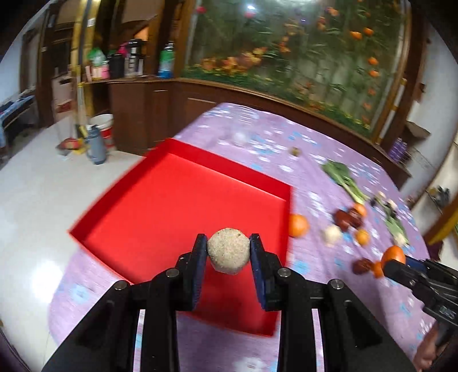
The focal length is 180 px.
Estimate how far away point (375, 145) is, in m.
1.151
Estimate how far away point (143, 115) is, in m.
1.241
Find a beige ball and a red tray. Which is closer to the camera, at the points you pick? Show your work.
Beige ball: pixel (228, 254), depth ≈ 10.5 cm
Red tray: pixel (160, 206), depth ≈ 22.7 cm
Compare the depths: 10.5 < 22.7
Answer: beige ball
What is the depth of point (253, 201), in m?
0.281
